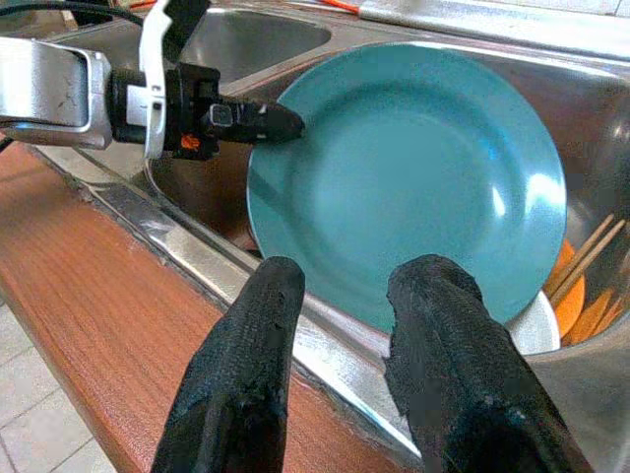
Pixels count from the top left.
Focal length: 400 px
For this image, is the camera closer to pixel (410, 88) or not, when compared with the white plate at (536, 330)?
no
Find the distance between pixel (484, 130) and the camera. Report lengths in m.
0.311
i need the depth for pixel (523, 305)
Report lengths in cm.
26.9
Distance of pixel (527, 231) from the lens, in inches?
11.5
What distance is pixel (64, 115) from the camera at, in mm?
229
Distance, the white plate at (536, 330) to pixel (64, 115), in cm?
32.3
